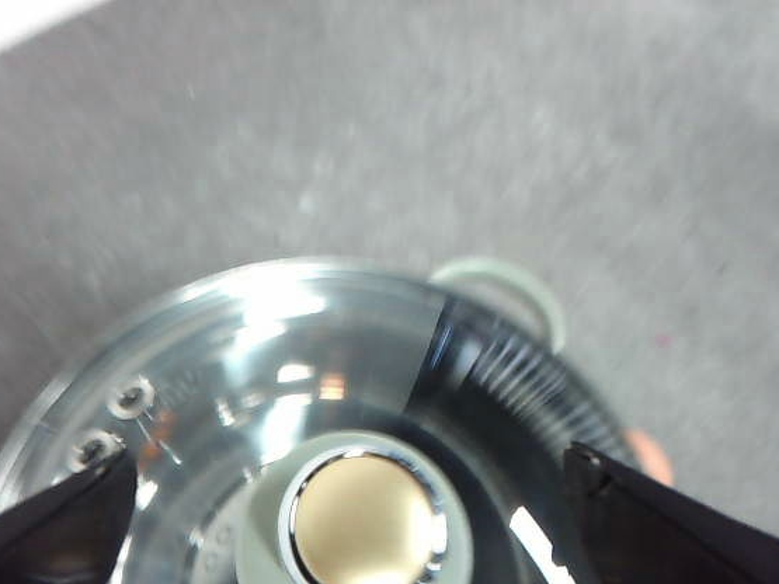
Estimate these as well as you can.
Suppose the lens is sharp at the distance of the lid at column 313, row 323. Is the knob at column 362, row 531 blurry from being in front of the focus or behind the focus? in front of the focus
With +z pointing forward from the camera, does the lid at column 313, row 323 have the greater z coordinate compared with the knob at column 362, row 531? yes
